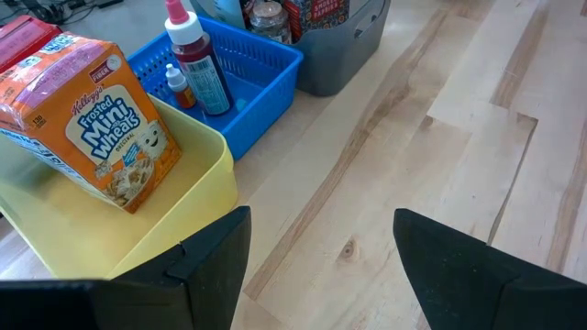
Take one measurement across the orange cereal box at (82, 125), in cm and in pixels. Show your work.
Actual span: about 8.3 cm
Edges: (56, 167), (124, 60)
Span in pixels = sqrt((124 - 56)^2 + (167 - 60)^2) = 127 px
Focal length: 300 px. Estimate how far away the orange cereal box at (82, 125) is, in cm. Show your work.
Distance = focal length * actual span / span in pixels = 300 * 8.3 / 127 = 19.6 cm
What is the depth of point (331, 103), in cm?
30.5
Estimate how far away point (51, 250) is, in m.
0.22
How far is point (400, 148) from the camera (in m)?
0.27
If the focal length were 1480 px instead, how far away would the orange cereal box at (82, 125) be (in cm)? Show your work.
Distance = focal length * actual span / span in pixels = 1480 * 8.3 / 127 = 96.7 cm
